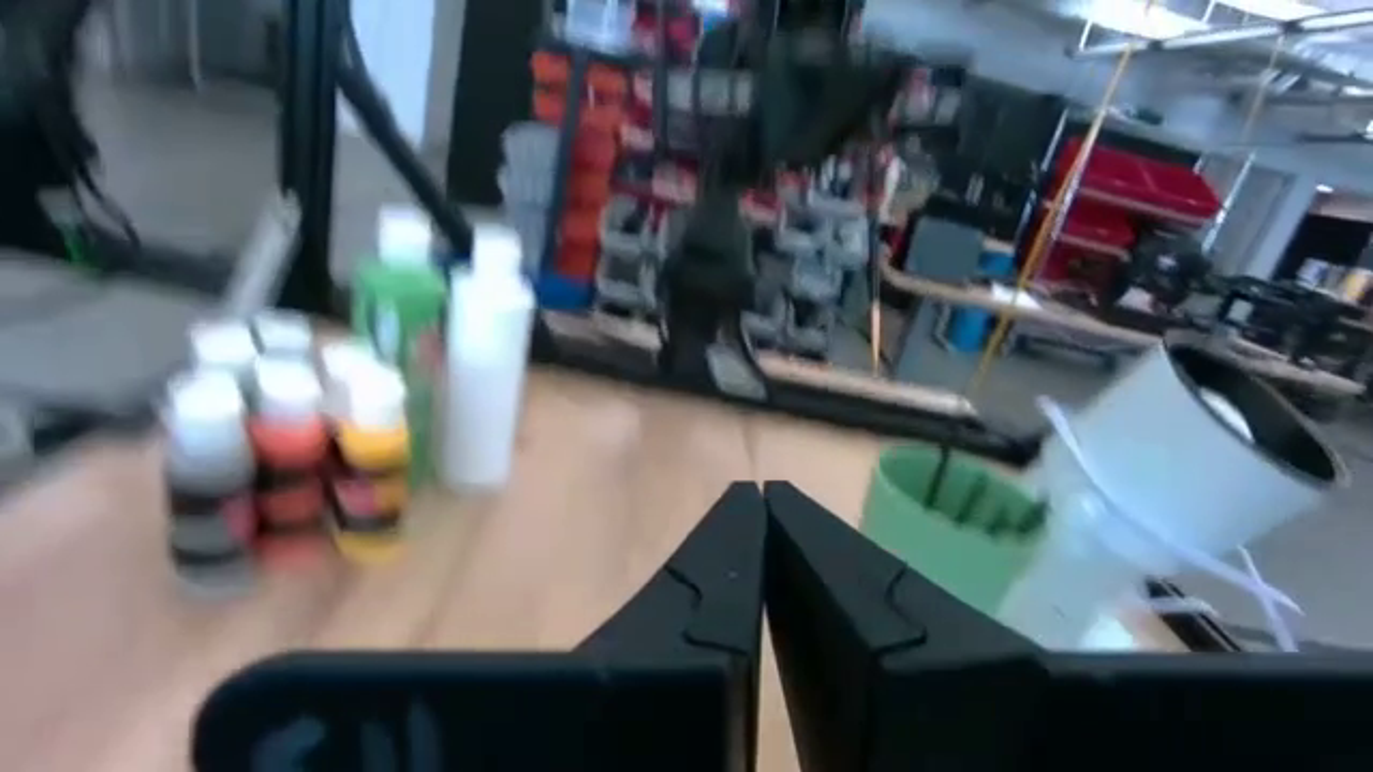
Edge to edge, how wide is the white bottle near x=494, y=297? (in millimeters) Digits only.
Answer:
47
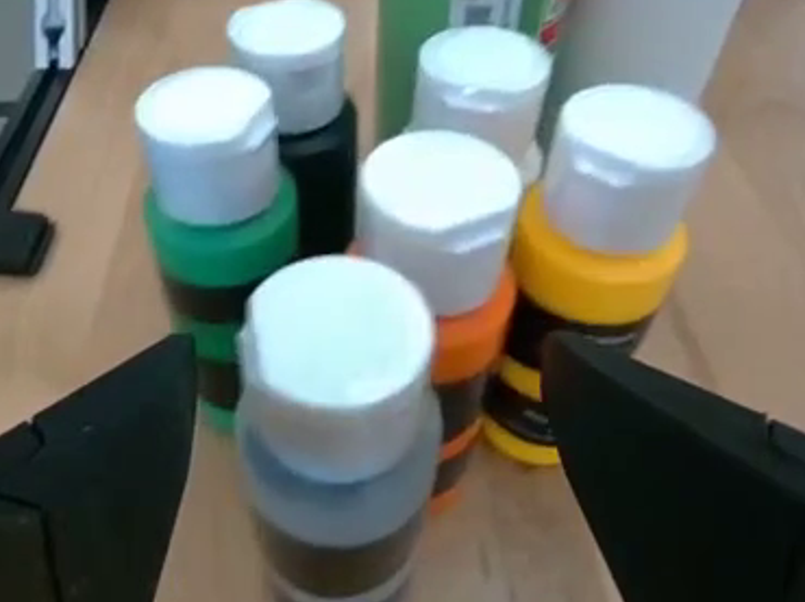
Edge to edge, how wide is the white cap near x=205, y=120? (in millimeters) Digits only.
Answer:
25
